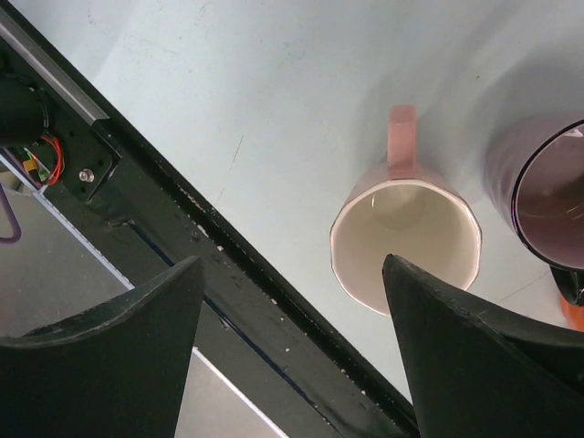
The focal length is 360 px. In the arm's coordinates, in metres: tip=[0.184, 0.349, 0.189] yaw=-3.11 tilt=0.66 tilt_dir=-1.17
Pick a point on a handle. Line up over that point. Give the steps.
Handle: pixel (402, 114)
Where the gripper would land: (348, 188)
Gap right in the picture ~ 0.040 m
Gap up in the picture ~ 0.060 m
Picture right, in the arm's axes = (cos(yaw), sin(yaw)) = (cos(-3.11), sin(-3.11)) = (-1.000, -0.032)
Picture up, in the arm's axes = (-sin(yaw), cos(yaw)) = (0.032, -1.000)
Move = gap right * picture right + gap up * picture up = 0.040 * (-1.000, -0.032) + 0.060 * (0.032, -1.000) = (-0.038, -0.061) m
Target = tip + move = (0.184, 0.349) + (-0.038, -0.061) = (0.146, 0.288) m
Distance to move = sqrt((-0.038)**2 + (-0.061)**2) = 0.072 m
Lined up already (within 0.02 m)? 0.072 >= 0.02, so no
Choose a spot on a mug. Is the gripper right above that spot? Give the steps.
Mug: pixel (402, 210)
Where the gripper would land: (348, 188)
Gap right in the picture ~ 0.046 m
Gap up in the picture ~ -0.015 m
Picture right, in the arm's axes = (cos(yaw), sin(yaw)) = (cos(-3.11), sin(-3.11)) = (-1.000, -0.032)
Picture up, in the arm's axes = (-sin(yaw), cos(yaw)) = (0.032, -1.000)
Move = gap right * picture right + gap up * picture up = 0.046 * (-1.000, -0.032) + (-0.015) * (0.032, -1.000) = (-0.046, 0.014) m
Target = tip + move = (0.184, 0.349) + (-0.046, 0.014) = (0.138, 0.363) m
Distance to move = sqrt((-0.046)**2 + 0.014**2) = 0.048 m
Lined up (within 0.02 m)? 0.048 >= 0.02, so no
